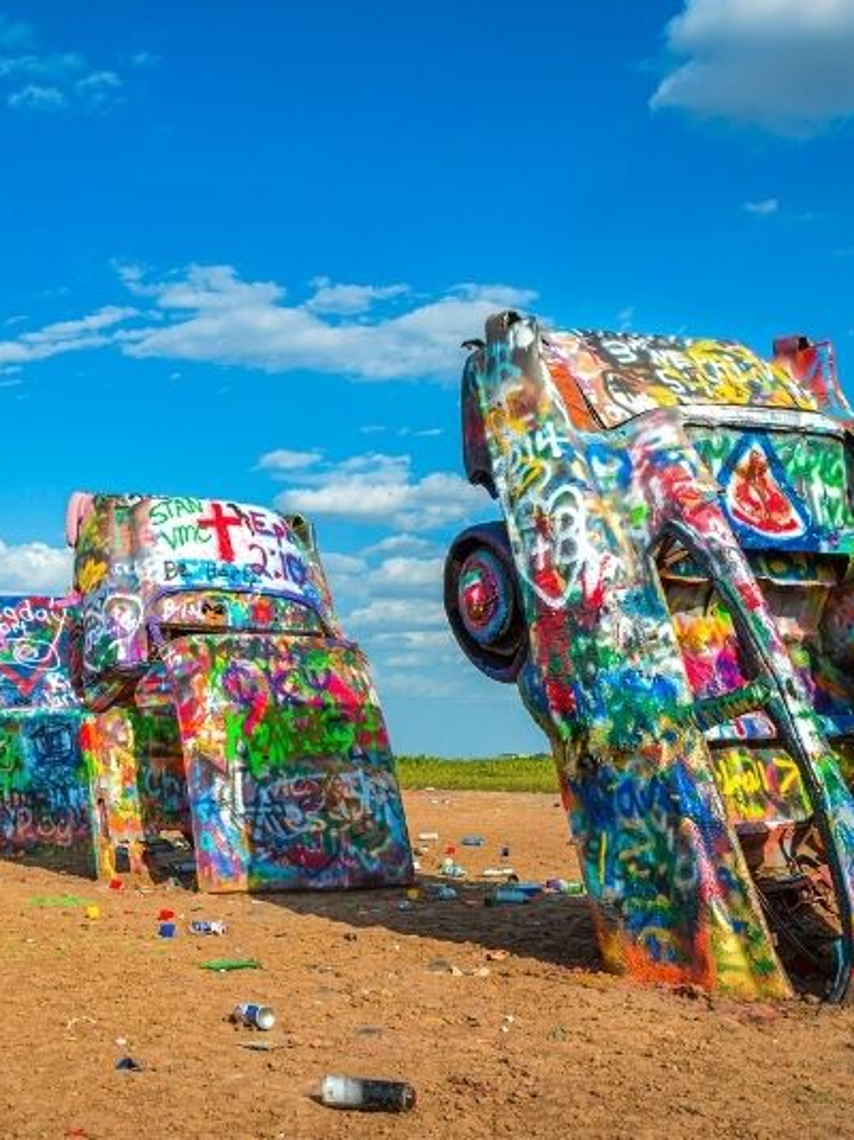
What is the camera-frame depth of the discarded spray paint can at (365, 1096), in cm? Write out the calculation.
Edges: (316, 1091), (415, 1100)
Actual size across the line of sight ≈ 36.4 cm
Size in pixels = sqrt((415 - 316)^2 + (1100 - 1091)^2) = 99 px
Focal length ≈ 1440 px
Depth = focal length * actual size / size in pixels = 1440 * 36.4 / 99 = 529.5 cm
